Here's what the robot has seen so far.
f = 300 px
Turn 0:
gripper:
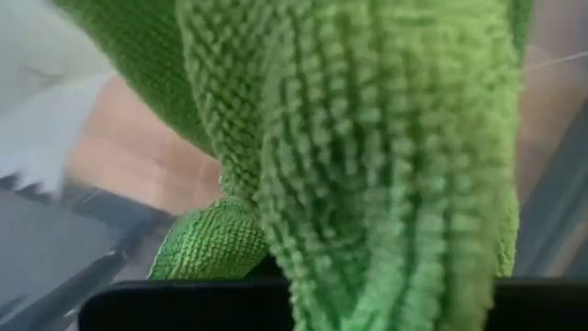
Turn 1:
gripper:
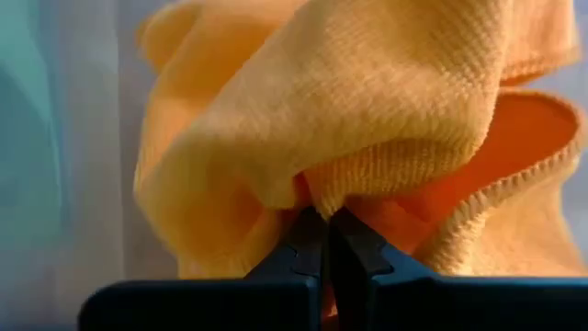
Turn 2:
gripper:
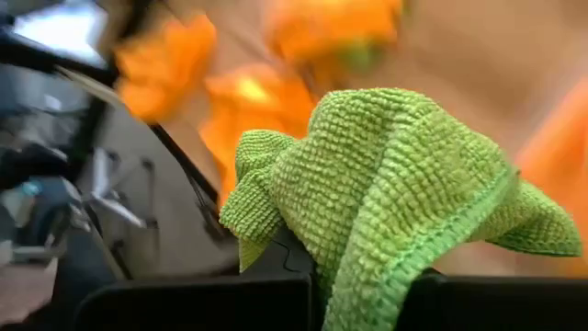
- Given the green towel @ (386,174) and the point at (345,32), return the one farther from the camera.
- the point at (345,32)
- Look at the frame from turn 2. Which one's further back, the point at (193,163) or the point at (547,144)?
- the point at (193,163)
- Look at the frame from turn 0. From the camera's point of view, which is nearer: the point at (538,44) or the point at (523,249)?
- the point at (538,44)
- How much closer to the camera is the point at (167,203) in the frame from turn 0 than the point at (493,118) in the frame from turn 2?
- 12.3 cm
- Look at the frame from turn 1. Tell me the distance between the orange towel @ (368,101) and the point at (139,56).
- roughly 18.5 cm
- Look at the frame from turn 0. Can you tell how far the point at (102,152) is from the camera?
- roughly 18.6 cm
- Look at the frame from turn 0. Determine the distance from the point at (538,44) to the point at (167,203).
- roughly 25.1 cm
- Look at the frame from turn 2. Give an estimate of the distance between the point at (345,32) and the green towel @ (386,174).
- roughly 31.5 cm
